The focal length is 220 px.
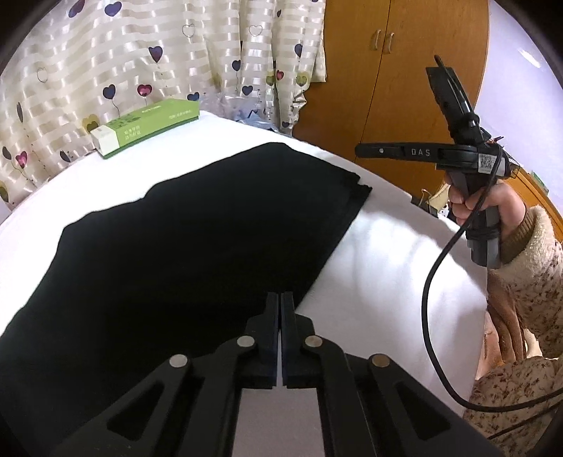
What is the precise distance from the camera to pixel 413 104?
0.566 metres

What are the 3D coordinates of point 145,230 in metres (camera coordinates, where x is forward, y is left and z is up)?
(0.174, 0.122, 0.011)

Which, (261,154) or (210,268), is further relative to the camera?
(261,154)

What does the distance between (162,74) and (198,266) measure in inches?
25.67

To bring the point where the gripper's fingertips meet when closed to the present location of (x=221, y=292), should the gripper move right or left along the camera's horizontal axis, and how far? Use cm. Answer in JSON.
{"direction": "left", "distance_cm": 4.0}

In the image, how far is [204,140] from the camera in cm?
33.6

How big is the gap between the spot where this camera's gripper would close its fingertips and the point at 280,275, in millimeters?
36

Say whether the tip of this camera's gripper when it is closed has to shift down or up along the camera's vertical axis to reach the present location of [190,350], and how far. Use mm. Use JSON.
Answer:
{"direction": "down", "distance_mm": 36}

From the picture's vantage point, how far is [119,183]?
24.0 centimetres

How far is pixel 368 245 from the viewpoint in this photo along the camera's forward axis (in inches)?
8.04

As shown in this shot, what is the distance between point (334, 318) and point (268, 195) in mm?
142

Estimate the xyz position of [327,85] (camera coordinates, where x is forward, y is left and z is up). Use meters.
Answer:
(0.739, -0.215, 0.679)

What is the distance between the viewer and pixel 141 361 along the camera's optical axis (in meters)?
0.106

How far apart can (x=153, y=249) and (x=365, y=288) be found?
18.3cm

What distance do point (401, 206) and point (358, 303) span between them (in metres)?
0.174

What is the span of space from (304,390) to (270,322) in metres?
0.068

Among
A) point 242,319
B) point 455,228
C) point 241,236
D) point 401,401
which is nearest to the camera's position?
point 401,401

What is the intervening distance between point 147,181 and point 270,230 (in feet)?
0.621

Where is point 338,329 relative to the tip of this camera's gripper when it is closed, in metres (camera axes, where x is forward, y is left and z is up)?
(0.014, -0.045, -0.030)

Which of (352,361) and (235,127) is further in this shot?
(235,127)

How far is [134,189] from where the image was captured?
0.232 meters

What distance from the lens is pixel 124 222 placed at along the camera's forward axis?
175mm

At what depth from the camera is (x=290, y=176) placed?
10.14 inches

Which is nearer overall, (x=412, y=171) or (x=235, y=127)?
(x=235, y=127)

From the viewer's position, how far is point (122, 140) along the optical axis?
0.299 m

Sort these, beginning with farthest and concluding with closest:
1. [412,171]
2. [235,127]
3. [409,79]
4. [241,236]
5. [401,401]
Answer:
[412,171] > [409,79] > [235,127] > [241,236] > [401,401]

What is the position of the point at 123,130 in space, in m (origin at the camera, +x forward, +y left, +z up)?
(0.290, 0.291, 0.211)
